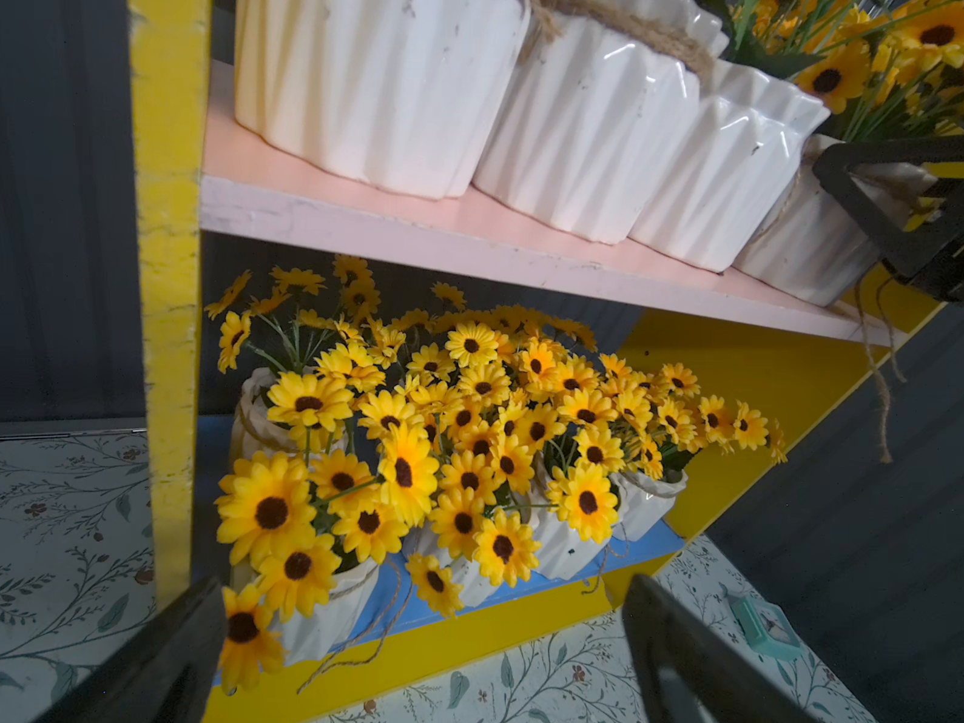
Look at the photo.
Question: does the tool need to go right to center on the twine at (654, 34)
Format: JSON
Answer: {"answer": true}

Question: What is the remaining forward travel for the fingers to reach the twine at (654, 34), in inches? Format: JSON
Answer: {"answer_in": 4}

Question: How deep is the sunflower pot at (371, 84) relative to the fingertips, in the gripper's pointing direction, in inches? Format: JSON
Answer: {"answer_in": 3}

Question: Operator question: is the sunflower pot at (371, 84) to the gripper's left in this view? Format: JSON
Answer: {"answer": true}

